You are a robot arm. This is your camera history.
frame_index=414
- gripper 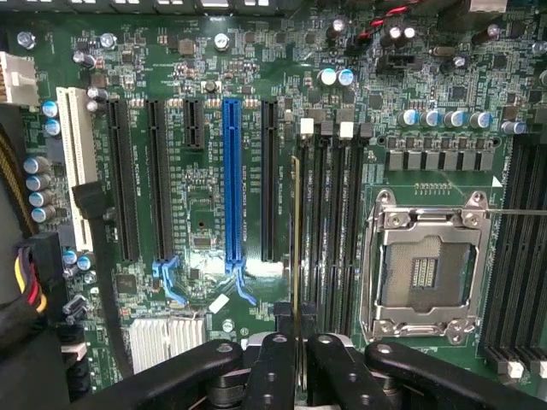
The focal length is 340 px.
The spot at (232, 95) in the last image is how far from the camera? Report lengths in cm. 18.2
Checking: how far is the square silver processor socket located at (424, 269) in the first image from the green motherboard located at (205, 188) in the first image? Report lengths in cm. 14.1
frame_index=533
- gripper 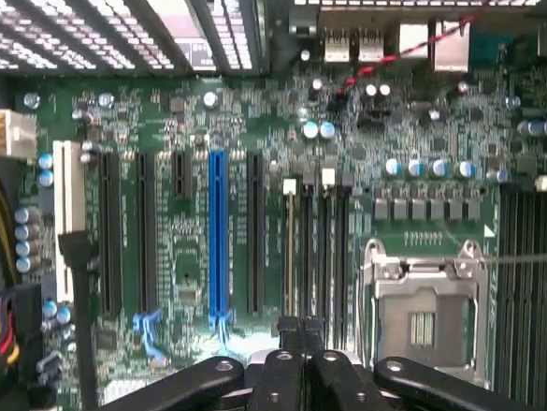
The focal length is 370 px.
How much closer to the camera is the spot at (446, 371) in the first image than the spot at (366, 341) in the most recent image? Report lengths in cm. 12.2
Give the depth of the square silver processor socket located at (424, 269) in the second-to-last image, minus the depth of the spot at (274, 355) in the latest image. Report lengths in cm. 9.7
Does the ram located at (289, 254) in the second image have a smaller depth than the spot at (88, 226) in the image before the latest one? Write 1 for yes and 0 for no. 0
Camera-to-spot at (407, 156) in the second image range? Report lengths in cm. 20.8
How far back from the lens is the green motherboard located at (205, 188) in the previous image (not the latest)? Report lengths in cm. 19.3
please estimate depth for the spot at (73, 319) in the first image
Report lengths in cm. 19.8
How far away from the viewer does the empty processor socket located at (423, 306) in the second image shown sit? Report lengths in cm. 20.7
